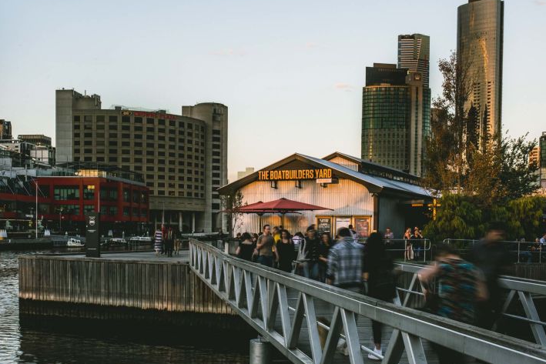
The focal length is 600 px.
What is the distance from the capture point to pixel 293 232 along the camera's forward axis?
36.1m

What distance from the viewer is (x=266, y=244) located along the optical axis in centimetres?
1516

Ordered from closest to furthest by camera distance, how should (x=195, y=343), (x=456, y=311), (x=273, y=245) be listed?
(x=456, y=311) → (x=273, y=245) → (x=195, y=343)

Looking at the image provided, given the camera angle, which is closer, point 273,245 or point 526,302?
point 526,302

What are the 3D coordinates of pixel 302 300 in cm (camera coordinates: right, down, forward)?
(35, 142, 720)

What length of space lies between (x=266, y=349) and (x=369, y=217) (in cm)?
2707

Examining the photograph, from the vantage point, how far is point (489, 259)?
691 cm

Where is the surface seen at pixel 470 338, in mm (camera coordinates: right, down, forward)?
(1167, 927, 3565)

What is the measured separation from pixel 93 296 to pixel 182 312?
14.5 ft

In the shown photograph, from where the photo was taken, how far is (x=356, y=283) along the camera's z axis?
31.1 feet

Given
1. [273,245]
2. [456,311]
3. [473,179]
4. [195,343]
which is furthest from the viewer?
[473,179]

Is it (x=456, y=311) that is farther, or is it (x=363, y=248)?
(x=363, y=248)

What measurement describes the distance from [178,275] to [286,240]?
6673 mm

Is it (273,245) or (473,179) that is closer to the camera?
(273,245)

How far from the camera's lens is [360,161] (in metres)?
43.3

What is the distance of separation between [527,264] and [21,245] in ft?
202

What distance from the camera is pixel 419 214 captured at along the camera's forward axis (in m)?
41.1

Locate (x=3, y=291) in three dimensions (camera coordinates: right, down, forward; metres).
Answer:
(-13.52, 5.49, 29.94)

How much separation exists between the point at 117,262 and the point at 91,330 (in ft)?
9.78

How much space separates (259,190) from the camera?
3819 centimetres

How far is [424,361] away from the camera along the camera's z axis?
162 inches

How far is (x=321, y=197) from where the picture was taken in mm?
36281

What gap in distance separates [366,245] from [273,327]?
185 cm
